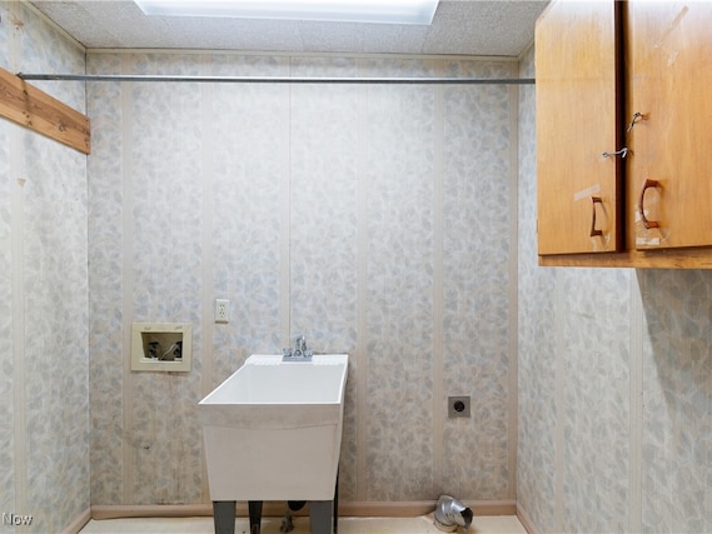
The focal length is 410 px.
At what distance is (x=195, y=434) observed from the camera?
222 centimetres

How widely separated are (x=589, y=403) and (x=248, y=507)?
69.3 inches

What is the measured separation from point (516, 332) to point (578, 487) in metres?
0.80

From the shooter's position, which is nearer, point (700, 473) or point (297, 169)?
point (700, 473)

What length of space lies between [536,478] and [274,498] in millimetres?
1322

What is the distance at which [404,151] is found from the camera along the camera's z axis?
87.4 inches

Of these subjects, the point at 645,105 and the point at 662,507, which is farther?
the point at 662,507

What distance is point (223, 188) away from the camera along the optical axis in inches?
86.8

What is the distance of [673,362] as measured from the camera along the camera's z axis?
1.13 meters

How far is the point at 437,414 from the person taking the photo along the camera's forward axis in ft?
7.31

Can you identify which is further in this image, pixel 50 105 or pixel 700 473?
pixel 50 105

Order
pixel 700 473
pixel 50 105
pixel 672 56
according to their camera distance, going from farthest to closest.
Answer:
pixel 50 105
pixel 700 473
pixel 672 56

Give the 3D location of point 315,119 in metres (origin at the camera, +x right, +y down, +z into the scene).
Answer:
(-0.21, -0.79, 2.21)

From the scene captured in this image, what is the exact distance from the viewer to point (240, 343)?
7.27 feet

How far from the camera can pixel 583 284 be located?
1622 mm

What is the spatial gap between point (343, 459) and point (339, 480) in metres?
0.11

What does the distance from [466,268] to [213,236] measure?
4.50ft

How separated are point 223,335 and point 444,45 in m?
1.92

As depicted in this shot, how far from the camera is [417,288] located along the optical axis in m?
2.23

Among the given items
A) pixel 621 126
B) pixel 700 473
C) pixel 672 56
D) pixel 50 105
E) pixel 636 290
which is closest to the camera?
pixel 672 56

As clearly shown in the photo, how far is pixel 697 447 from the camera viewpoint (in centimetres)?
104

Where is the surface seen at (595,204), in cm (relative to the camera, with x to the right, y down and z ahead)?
(55, -14, 93)

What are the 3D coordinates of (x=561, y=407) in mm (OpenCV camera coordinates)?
(895, 611, 1774)
